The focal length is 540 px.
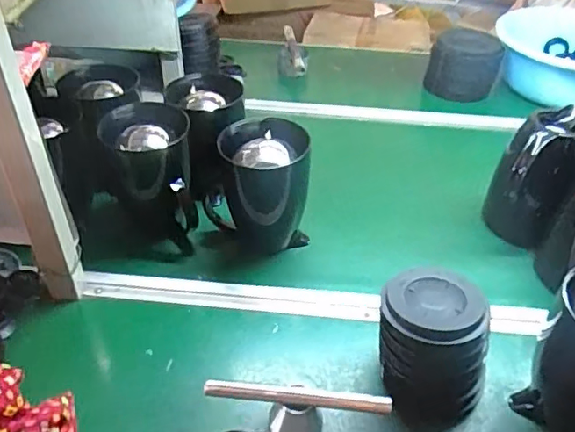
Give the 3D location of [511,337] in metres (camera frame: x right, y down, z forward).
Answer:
(0.303, 0.164, 0.728)

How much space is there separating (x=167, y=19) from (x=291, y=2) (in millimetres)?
967

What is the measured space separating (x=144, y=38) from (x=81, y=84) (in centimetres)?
25.4

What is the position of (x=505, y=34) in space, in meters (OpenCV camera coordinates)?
(0.550, -0.458, 1.319)

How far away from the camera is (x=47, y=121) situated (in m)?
0.78

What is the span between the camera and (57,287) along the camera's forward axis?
0.75 m

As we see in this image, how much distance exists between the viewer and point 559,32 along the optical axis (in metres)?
1.34

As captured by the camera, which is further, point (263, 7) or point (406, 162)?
point (263, 7)

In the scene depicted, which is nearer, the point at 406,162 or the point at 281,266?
the point at 281,266

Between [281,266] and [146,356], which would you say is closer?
[146,356]

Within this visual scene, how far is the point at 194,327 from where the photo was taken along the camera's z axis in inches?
28.94

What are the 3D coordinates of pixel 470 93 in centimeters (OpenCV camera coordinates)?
(44.8, -29.9, 128.5)

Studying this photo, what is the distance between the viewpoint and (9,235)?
2.379ft

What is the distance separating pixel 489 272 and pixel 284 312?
1.086 ft

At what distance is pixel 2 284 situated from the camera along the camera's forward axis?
2.491 feet

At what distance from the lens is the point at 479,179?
3.339ft

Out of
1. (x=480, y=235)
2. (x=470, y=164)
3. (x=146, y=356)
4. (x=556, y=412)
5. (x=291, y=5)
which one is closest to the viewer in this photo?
(x=556, y=412)

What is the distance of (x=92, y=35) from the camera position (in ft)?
3.52

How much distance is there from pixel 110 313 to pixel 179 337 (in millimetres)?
107

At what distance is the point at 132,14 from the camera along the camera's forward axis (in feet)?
3.47

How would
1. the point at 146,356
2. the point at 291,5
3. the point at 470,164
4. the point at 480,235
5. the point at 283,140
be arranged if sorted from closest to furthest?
the point at 146,356 → the point at 283,140 → the point at 480,235 → the point at 470,164 → the point at 291,5

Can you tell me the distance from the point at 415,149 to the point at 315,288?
0.47 m

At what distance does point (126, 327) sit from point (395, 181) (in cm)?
56.6
